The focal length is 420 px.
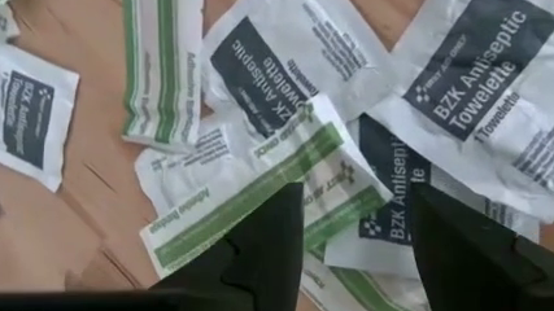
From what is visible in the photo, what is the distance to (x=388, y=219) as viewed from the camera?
0.12 m

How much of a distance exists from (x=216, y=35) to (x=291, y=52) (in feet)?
0.09

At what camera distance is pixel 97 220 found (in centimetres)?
16.9

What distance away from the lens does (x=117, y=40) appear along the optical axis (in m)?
0.15

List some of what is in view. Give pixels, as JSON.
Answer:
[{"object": "green-striped strip", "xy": [249, 200]}]

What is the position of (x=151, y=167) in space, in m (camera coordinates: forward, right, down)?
(0.151, -0.043, 0.004)

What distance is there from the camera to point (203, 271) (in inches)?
2.56

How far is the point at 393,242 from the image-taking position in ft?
0.38

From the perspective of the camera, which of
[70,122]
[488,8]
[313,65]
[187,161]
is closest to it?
[488,8]

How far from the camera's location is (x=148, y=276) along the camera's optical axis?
16.3cm

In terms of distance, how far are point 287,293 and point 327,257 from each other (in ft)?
0.15

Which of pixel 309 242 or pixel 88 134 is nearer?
pixel 309 242

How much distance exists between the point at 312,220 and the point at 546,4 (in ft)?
0.27

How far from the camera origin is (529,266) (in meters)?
0.06

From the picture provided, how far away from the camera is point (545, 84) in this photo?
0.301ft

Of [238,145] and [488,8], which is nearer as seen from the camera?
[488,8]

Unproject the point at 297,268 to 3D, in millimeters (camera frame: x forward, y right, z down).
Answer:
(94, 5, 25)

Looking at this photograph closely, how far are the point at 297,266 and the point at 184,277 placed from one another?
3.6cm
